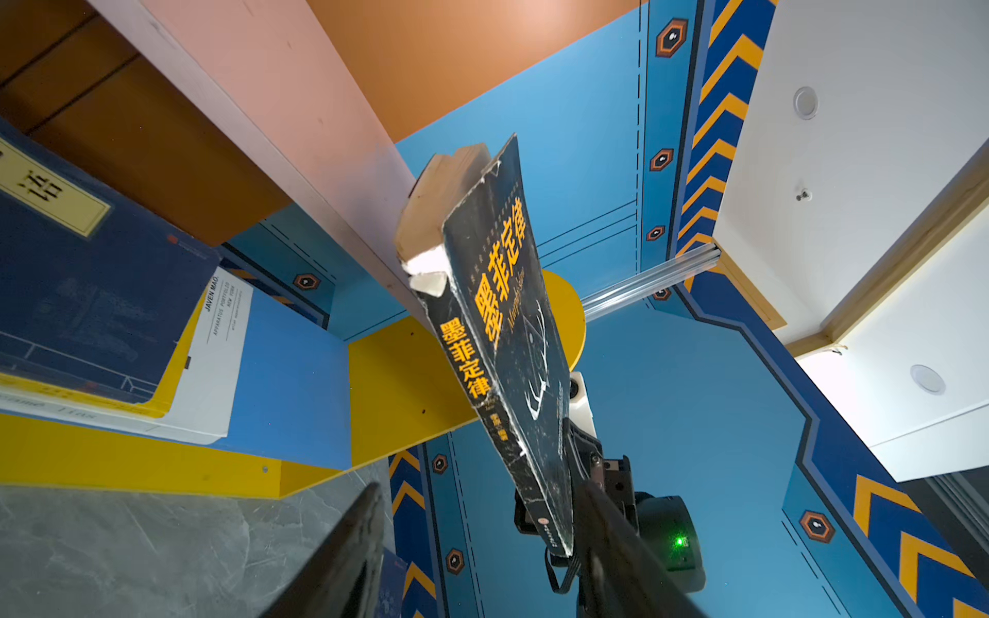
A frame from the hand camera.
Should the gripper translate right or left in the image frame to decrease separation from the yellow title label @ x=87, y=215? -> left
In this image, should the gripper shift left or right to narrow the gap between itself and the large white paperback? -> left
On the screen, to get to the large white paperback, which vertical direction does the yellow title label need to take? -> down
